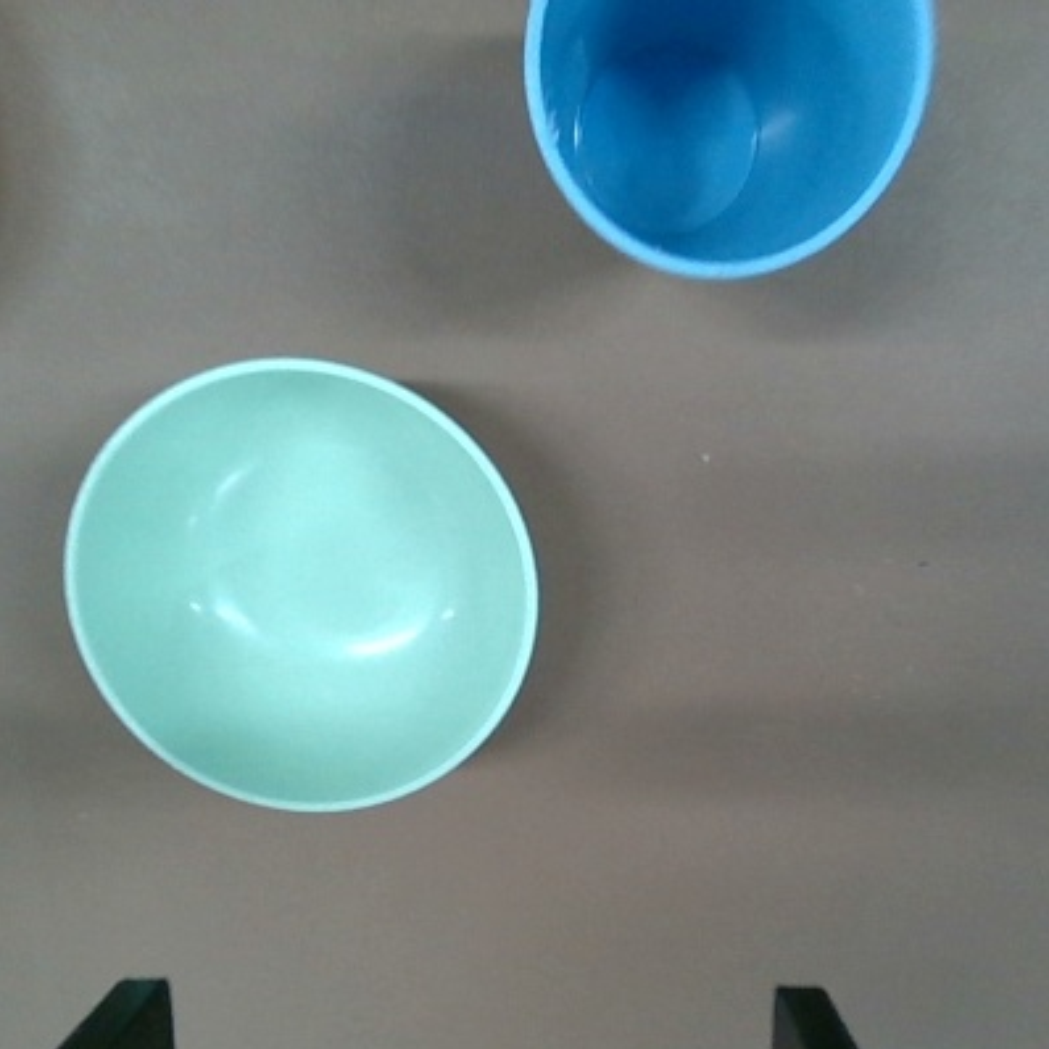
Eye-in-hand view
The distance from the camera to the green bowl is 34.1 centimetres.
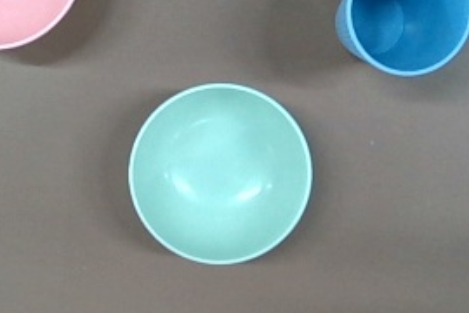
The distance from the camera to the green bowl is 54.5 centimetres.
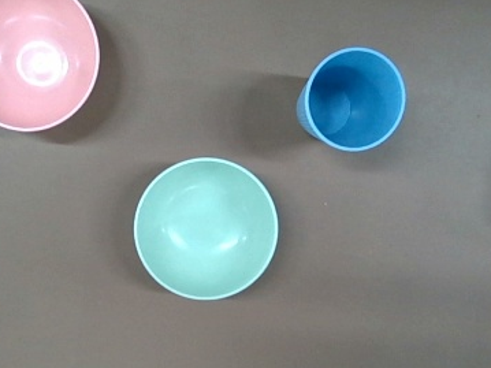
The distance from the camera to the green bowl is 54.5 centimetres.
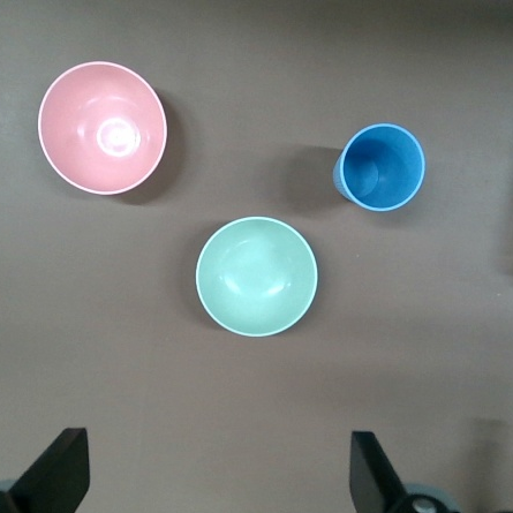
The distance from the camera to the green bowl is 54.5 centimetres.
